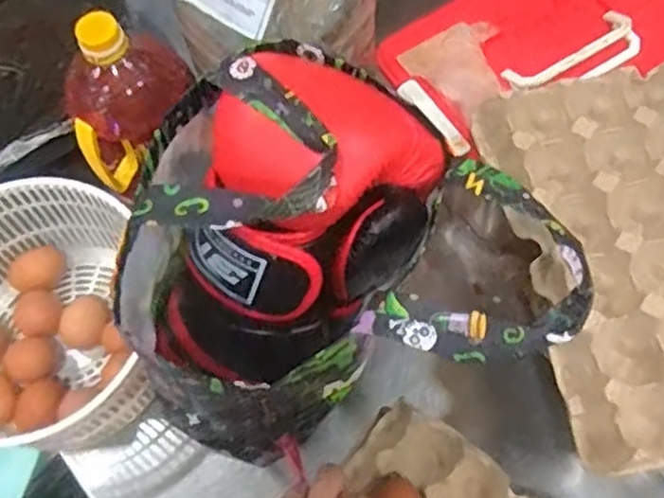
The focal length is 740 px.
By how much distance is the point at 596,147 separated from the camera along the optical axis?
1.919ft

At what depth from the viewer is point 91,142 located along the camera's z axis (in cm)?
64.0

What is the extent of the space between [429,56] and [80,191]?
1.135ft

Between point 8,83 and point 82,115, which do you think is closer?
point 82,115

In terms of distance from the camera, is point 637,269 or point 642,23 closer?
point 637,269

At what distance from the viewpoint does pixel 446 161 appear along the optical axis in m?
0.496

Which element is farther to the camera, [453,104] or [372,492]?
[453,104]

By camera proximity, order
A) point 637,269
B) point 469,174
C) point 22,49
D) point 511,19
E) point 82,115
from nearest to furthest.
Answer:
point 469,174 → point 637,269 → point 82,115 → point 511,19 → point 22,49

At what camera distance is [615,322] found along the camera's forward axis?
53.2cm

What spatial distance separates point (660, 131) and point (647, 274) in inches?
4.75

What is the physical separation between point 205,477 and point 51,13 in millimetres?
516

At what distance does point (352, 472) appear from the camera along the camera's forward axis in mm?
615

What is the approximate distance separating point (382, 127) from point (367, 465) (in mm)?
288

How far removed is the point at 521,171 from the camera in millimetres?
563

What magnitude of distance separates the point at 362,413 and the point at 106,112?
13.90 inches

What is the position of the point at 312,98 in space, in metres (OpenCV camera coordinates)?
(-0.013, -0.100, 0.492)

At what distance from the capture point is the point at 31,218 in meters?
0.716

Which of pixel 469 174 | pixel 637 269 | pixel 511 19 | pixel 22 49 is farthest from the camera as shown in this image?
pixel 22 49

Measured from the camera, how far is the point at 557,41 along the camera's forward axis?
68.7cm

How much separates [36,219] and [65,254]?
0.058 meters

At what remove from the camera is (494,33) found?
2.272 feet

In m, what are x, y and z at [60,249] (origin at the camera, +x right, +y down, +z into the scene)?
(-0.274, 0.000, 0.760)

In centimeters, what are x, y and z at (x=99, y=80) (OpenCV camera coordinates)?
(-18.9, -13.7, 61.2)
